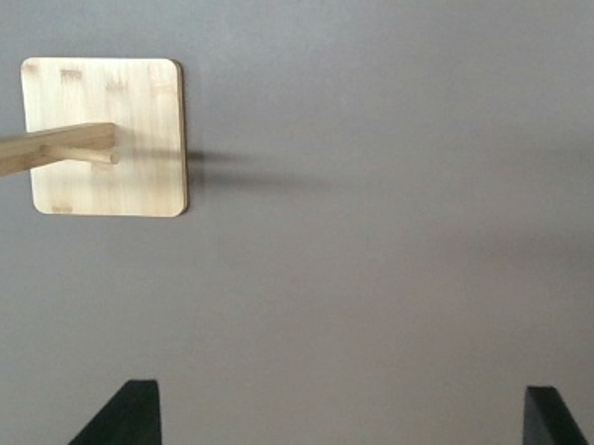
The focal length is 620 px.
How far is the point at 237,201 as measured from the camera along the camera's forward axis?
0.656 m

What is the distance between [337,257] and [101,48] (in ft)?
1.047

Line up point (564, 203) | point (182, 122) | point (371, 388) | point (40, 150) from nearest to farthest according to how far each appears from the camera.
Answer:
point (40, 150), point (564, 203), point (182, 122), point (371, 388)

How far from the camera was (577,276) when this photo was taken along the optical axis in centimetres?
61.1

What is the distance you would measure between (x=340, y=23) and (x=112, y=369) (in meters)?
0.454

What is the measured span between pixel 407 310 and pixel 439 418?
0.131 metres

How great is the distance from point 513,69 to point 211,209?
0.338m

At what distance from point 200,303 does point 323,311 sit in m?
0.133

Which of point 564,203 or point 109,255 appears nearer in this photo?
point 564,203

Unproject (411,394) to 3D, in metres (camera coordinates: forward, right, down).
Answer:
(0.675, 0.125, 0.188)

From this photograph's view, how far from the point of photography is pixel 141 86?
63.5 centimetres

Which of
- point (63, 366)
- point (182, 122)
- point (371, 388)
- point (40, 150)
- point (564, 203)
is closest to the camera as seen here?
point (40, 150)

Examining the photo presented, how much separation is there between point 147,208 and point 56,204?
97mm

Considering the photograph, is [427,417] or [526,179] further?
[427,417]

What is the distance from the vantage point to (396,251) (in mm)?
639

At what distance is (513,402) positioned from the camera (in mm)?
657

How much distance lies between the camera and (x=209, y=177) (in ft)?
2.150

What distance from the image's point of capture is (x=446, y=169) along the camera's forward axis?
0.609 meters

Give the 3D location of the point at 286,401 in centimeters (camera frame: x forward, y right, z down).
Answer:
(70.3, -0.9, 19.7)

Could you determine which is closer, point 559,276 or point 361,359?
point 559,276

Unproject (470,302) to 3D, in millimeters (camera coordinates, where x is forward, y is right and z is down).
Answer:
(638, 182, 84)

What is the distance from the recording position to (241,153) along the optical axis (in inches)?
25.33

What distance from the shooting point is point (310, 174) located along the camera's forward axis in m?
0.636
